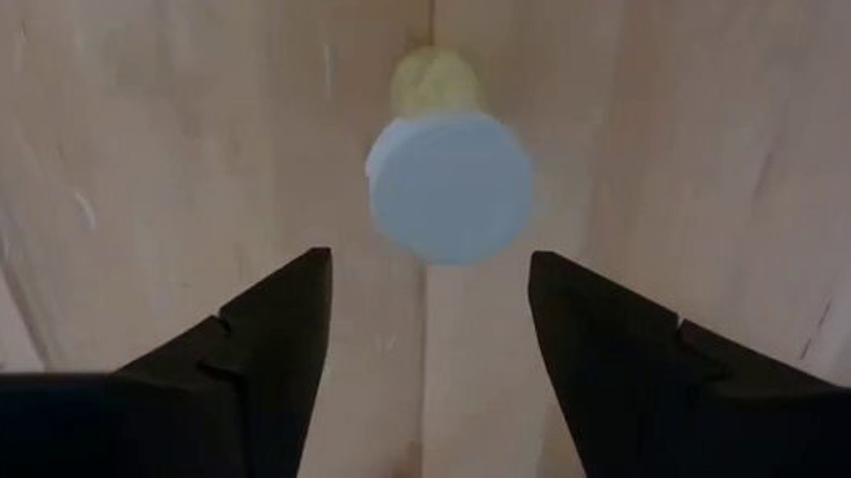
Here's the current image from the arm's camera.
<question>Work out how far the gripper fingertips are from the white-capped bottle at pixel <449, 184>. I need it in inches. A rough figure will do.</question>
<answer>1</answer>
